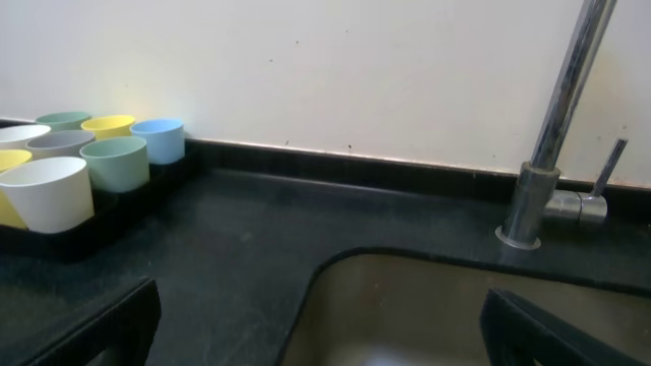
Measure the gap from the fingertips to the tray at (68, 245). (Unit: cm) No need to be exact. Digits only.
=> 36
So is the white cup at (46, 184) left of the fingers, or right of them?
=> left
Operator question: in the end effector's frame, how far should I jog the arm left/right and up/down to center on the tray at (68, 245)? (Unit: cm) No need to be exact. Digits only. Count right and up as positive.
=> (-27, -14)
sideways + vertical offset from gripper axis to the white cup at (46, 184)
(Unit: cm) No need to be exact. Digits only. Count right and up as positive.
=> (-28, -8)
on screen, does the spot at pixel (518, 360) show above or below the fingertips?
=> below
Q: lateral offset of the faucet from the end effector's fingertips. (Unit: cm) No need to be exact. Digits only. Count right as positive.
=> +23
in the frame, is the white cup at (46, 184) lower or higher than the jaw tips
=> higher
